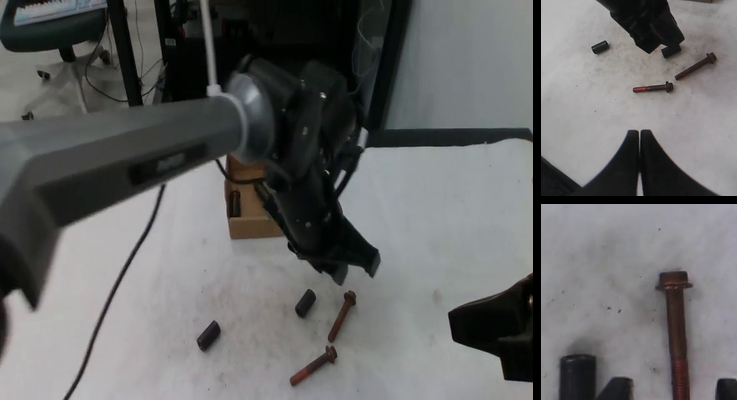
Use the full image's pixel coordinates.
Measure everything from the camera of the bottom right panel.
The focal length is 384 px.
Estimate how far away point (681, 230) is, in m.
0.209
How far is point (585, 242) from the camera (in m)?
0.197
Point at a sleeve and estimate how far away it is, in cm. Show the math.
Location: (577, 390)
Endpoints: (559, 391), (595, 391)
Span in the image = 595 − 559 = 36 px
Physical span ≈ 1.7 cm
Depth = focal length × physical span / span in the image = 384 × 1.7 / 36 = 18.1 cm
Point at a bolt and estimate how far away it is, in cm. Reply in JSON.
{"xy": [676, 340], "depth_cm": 19.9}
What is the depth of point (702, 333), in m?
0.211
